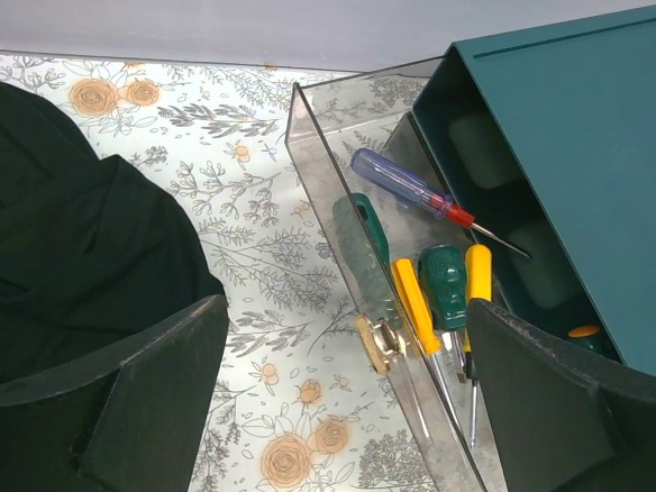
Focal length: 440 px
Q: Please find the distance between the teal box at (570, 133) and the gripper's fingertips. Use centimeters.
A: Estimated at 24.4 cm.
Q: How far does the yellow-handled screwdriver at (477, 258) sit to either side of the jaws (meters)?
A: Roughly 0.094 m right for the yellow-handled screwdriver at (477, 258).
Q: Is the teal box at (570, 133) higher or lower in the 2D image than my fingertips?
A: The teal box at (570, 133) is higher in the 2D image.
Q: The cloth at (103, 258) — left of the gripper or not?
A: yes
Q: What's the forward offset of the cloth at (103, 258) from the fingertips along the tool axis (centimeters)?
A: 11.5 cm or so.
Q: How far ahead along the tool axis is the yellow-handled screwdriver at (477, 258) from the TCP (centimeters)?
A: Roughly 12.4 cm.
